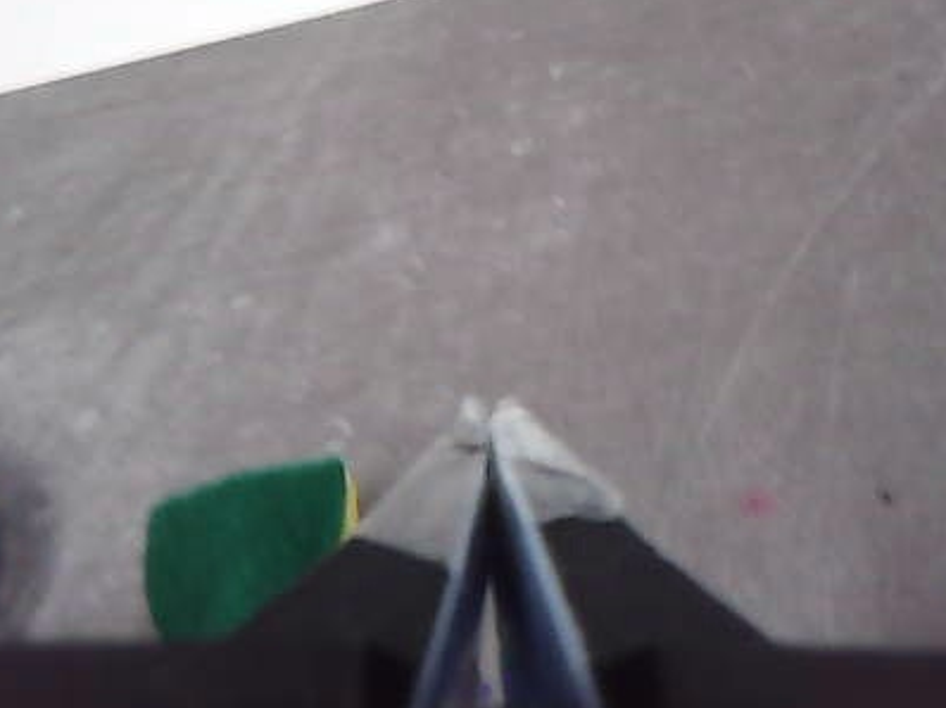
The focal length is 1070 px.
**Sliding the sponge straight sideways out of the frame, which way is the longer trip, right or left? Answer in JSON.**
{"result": "right"}

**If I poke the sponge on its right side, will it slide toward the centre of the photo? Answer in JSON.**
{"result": "no"}

